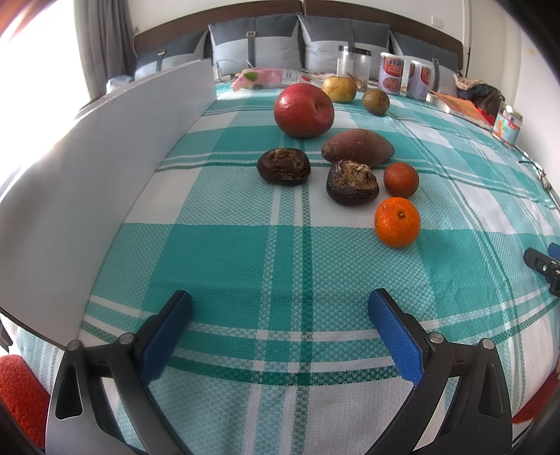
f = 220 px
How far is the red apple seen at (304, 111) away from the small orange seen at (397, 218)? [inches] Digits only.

6

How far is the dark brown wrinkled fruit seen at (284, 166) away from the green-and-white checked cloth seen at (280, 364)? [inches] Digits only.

5

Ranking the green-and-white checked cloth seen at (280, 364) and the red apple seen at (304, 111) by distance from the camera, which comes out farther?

red apple

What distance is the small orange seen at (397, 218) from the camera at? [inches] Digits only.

5

